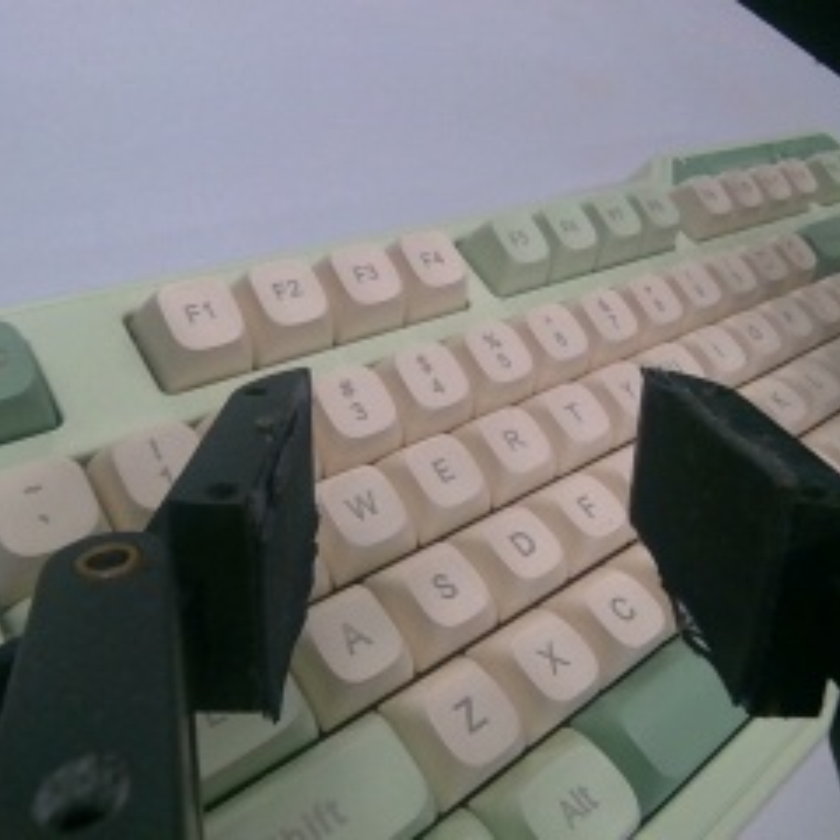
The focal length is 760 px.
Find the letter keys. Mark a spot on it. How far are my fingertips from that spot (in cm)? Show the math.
Where the fingertips would meet: at (466, 433), depth ≈ 11.2 cm
Letter keys: at (470, 474), depth ≈ 14.3 cm
Ahead = object depth − fingertip depth = 14.3 − 11.2 = 3.1 cm
Right of the fingertips ≈ 0.4 cm
Down from the fingertips ≈ 0.8 cm
Distance = √(ahead² + right² + down²) = √(3.1² + 0.4² + 0.8²) = 3.2 cm
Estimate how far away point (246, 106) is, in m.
0.258
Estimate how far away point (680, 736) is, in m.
0.126
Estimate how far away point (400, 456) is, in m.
0.141
